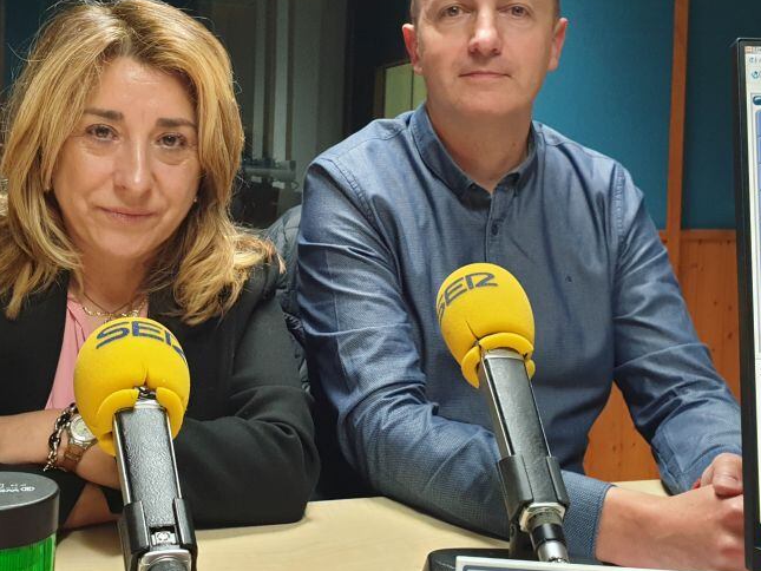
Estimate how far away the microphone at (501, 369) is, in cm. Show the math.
Edges: (471, 263), (547, 562)
Actual size across the line of sight ≈ 23.3 cm
Size in pixels = √((547 - 471)² + (562 - 263)²) = 309 px
Focal length ≈ 970 px
Distance = focal length × actual size / size in pixels = 970 × 23.3 / 309 = 73.1 cm
